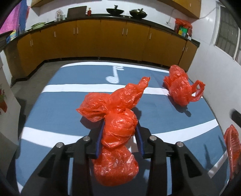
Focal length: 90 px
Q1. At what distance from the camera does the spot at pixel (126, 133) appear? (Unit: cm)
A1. 8.7 cm.

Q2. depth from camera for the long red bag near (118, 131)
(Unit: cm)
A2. 8.4 cm.

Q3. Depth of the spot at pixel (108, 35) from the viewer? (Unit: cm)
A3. 114.6 cm.

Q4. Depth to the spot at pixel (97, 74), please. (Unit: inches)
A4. 9.9 in.

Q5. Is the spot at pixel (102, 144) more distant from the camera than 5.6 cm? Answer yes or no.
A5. Yes.

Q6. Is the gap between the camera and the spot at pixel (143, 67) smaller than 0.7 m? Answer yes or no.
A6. Yes.

